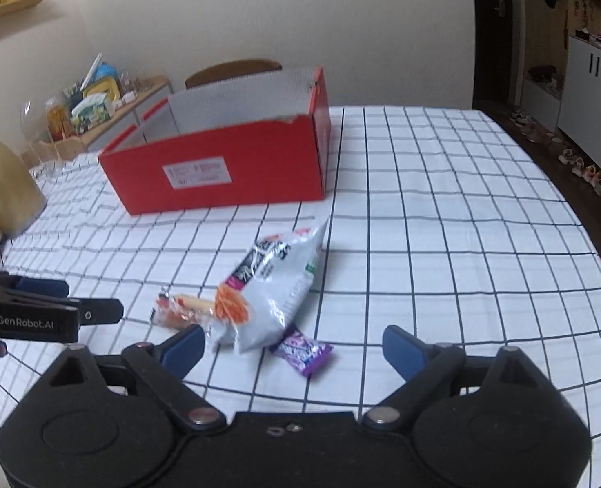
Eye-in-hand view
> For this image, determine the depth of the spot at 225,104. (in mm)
462 mm
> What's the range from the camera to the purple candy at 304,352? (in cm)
20.3 cm
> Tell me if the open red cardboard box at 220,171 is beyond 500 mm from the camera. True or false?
false
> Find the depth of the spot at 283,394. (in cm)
19.4 cm
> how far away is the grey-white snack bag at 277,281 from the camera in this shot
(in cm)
23.2 cm
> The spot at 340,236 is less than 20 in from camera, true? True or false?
true
